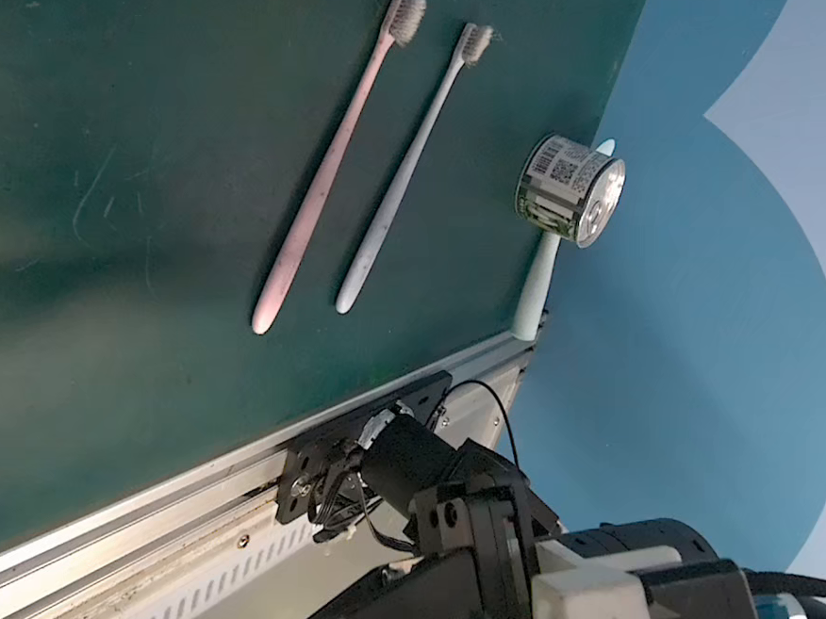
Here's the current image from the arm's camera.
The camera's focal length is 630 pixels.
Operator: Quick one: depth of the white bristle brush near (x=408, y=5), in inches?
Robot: 12.7 inches
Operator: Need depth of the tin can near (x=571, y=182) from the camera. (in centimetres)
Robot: 50.9 centimetres
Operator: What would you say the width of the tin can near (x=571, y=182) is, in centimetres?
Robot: 8.2 centimetres
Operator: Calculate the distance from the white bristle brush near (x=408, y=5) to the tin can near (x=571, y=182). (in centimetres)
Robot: 23.7 centimetres
